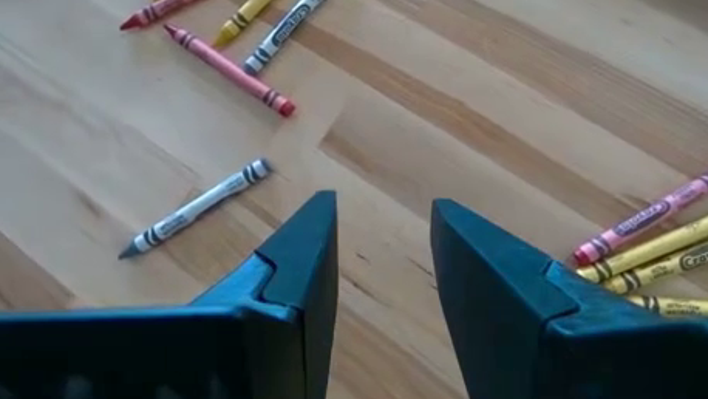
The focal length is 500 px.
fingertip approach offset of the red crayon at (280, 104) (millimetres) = 158
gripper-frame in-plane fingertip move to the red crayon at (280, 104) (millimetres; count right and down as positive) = [-47, 25]
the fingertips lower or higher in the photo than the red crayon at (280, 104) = lower
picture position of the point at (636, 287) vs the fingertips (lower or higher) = lower
